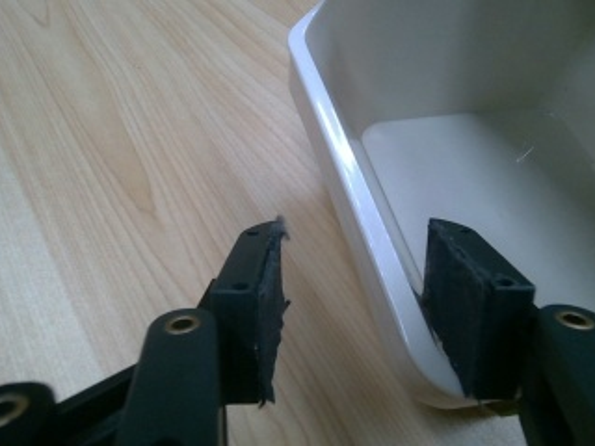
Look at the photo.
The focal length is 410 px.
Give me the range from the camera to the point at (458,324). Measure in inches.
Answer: About 3.1 inches
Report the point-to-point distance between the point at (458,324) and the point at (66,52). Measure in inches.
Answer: About 9.2 inches
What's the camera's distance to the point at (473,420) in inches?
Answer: About 5.4 inches
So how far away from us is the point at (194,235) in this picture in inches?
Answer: About 6.6 inches
